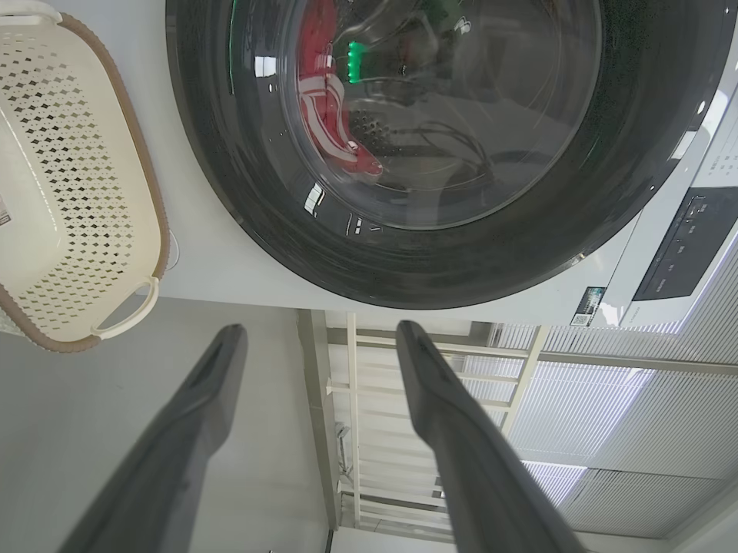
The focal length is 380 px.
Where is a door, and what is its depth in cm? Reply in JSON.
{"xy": [210, 153], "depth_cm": 39.5}
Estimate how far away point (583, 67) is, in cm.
33.4
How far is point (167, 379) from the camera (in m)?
0.769
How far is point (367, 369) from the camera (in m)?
2.012
